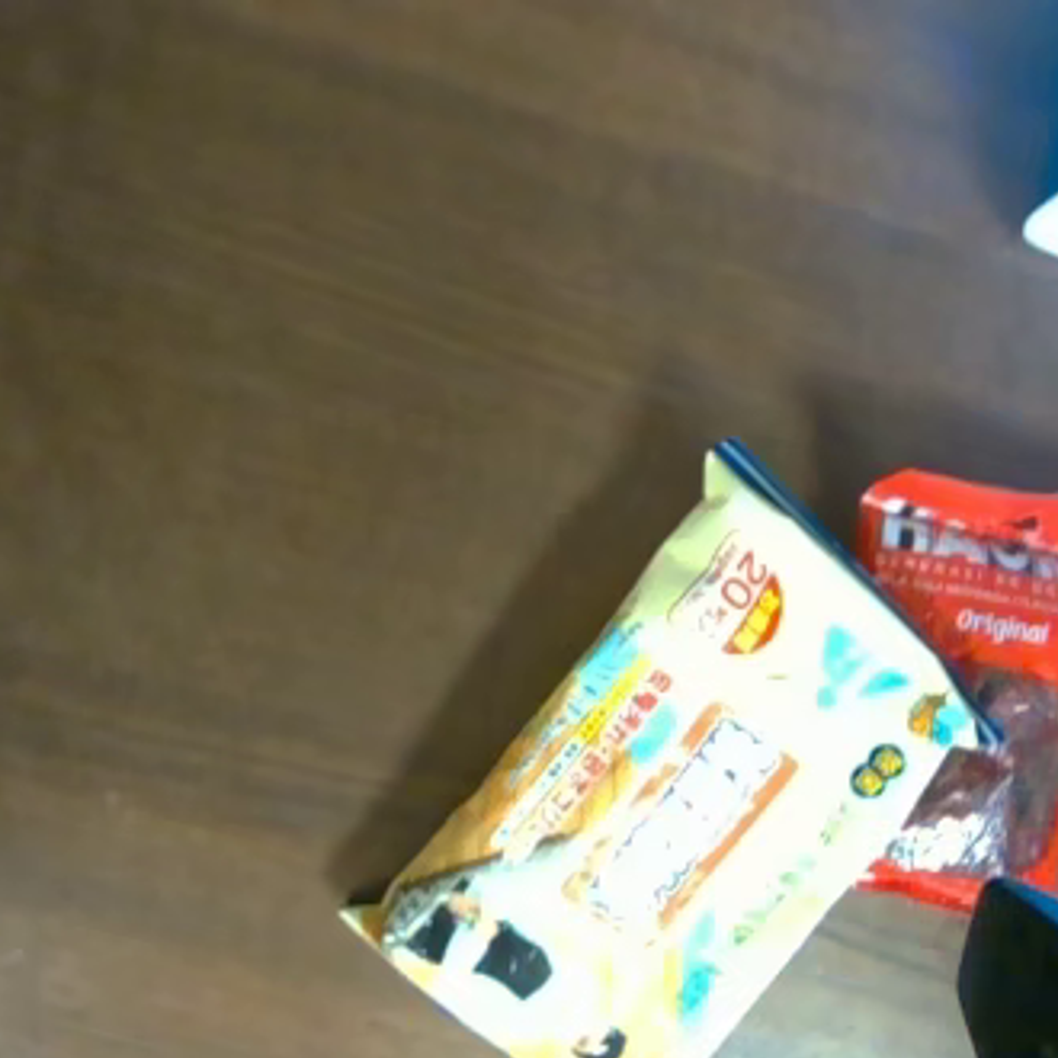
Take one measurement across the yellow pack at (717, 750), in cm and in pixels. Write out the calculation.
Physical span ≈ 20.0 cm
Edge pixels: (465, 1025), (871, 584)
Span in pixels = √((871 - 465)² + (1025 - 584)²) = 599 px
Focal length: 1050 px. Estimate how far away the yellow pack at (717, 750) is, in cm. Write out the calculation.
Distance from the camera = focal length · physical span / span in pixels = 1050 · 20.0 / 599 = 35.1 cm
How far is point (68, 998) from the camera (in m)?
0.368
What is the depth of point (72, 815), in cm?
36.6
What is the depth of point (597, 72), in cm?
37.5
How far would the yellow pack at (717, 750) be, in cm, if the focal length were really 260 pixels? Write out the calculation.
Distance from the camera = focal length · physical span / span in pixels = 260 · 20.0 / 599 = 8.7 cm
